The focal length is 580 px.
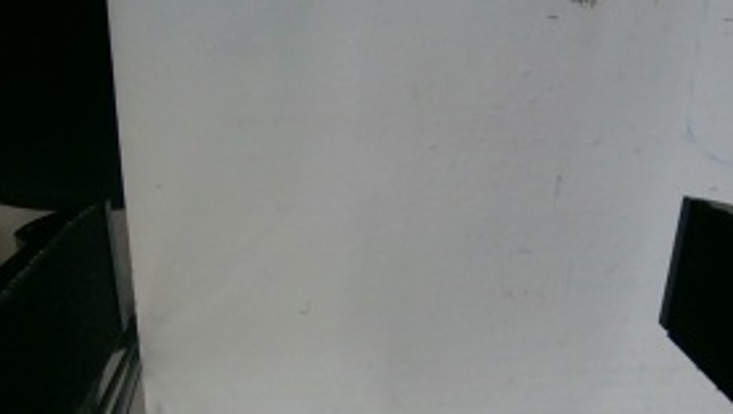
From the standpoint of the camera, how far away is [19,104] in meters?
0.382

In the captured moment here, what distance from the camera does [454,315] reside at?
13.46 inches

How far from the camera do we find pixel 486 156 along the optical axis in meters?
0.311

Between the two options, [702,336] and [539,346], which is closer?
[702,336]

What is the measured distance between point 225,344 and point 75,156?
186mm

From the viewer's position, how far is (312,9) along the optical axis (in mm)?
283

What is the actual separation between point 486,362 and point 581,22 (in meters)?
0.199

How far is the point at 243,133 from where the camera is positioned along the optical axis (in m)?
0.303

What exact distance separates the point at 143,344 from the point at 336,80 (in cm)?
19.9

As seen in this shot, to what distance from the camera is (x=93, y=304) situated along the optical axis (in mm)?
87

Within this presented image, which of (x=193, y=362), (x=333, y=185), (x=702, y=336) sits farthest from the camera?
(x=193, y=362)

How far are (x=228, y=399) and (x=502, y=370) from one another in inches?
6.68

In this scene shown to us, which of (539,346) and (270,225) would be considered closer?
(270,225)

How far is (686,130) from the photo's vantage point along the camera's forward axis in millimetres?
310

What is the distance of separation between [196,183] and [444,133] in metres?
0.137

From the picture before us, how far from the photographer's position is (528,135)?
1.010 ft

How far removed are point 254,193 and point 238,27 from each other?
0.292ft

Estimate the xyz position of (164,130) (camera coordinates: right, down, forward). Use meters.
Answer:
(-0.109, -0.041, 0.301)

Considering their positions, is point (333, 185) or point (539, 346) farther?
point (539, 346)

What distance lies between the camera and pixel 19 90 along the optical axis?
37.8cm

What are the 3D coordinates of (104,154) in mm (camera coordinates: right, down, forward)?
(-194, -39, 409)

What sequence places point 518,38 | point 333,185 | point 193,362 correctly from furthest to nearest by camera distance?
point 193,362 → point 333,185 → point 518,38

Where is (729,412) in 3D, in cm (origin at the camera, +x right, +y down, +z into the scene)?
(22.2, 12.6, 37.0)
